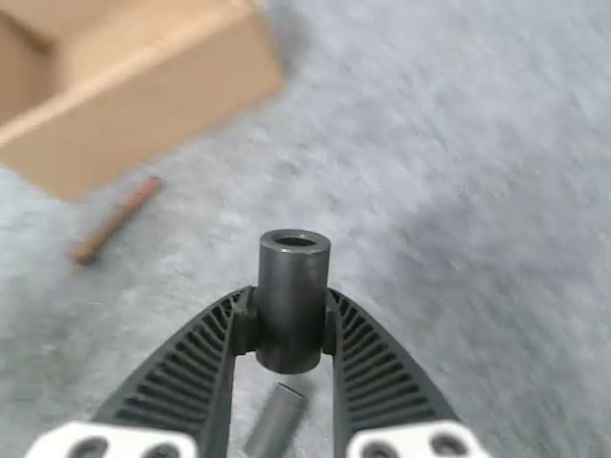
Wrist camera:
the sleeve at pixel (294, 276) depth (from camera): 11.6 centimetres.
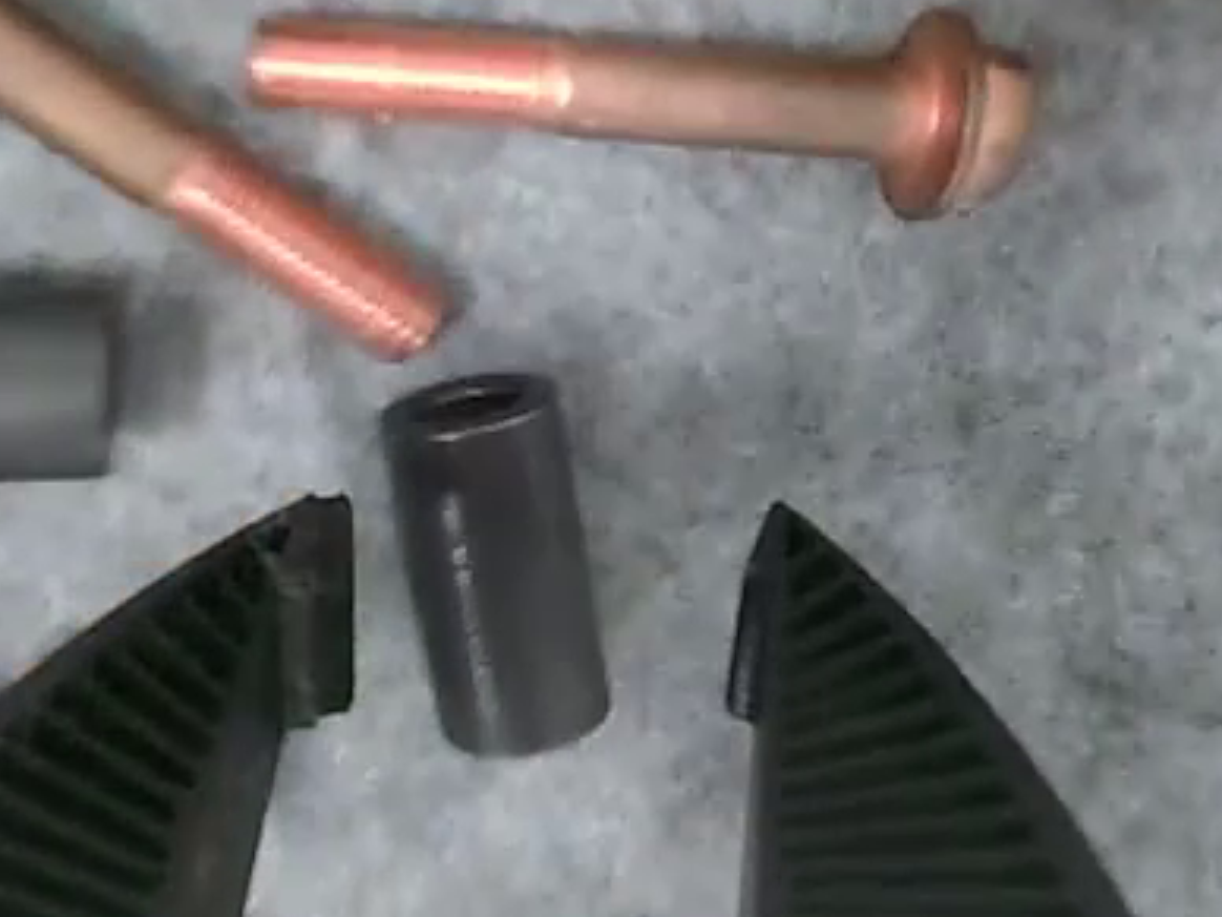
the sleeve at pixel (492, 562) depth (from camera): 13.4 centimetres.
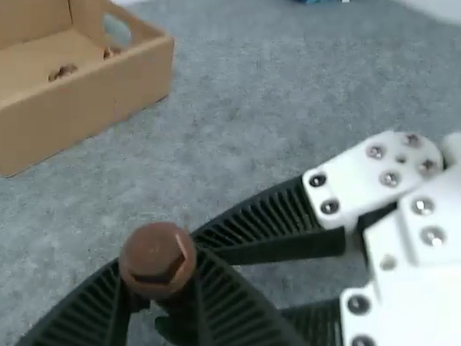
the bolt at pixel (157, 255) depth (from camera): 11.5 centimetres.
